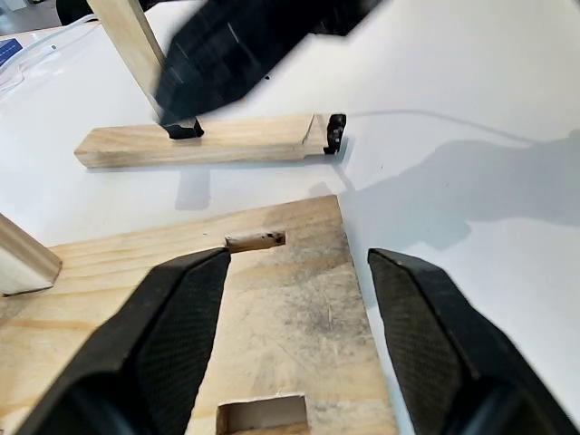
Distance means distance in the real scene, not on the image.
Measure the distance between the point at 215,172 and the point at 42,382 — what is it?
6.63 inches

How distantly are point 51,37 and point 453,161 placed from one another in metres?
0.799

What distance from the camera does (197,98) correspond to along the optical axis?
0.126 metres

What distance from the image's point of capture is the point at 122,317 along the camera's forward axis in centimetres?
5.8

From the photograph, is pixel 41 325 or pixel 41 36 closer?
pixel 41 325

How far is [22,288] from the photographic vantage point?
162 millimetres

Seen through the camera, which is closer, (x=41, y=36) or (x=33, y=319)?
(x=33, y=319)

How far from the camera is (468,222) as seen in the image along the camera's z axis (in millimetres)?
170

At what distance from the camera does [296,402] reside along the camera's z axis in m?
0.109

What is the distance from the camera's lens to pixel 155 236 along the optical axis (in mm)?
173

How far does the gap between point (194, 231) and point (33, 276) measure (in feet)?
0.308

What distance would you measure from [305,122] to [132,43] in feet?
0.392

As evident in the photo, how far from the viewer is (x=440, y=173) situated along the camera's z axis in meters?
0.196

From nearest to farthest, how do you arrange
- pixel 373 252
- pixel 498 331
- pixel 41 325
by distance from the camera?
pixel 498 331, pixel 373 252, pixel 41 325

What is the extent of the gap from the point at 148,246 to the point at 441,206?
0.188 metres

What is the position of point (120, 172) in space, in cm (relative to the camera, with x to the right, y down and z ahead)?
(-16.1, -5.9, 25.2)

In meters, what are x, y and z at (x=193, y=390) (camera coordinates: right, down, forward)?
(-0.027, 0.041, 0.073)

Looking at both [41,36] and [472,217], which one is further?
[41,36]

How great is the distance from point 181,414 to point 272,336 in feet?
0.190

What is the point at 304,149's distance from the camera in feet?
0.697

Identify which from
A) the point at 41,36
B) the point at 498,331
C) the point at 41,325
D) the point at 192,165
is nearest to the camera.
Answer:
the point at 498,331

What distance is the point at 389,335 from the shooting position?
0.085m

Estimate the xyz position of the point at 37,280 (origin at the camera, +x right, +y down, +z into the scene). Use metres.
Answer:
(-0.151, 0.025, 0.160)
